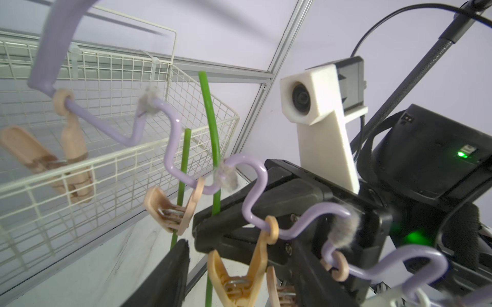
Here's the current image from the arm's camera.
the green stem at (211, 122) side relative to gripper (left/right):
left
TCP vertical move in camera frame for the green stem at (211, 122):
up
the green stem at (211, 122) depth estimate:
99 mm
